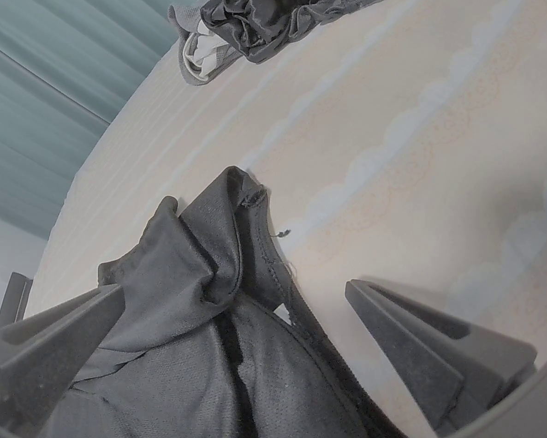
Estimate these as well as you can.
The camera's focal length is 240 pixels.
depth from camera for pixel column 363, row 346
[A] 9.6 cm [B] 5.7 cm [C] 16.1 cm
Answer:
A
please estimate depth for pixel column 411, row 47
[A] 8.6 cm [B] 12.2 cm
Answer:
B
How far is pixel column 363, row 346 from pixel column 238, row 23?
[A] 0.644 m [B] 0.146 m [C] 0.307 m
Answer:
C
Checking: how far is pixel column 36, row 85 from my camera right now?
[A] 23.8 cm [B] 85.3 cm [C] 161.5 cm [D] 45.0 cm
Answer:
B
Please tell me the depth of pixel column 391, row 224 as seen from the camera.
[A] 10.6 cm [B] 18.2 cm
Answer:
A
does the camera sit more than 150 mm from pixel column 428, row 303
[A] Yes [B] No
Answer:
B
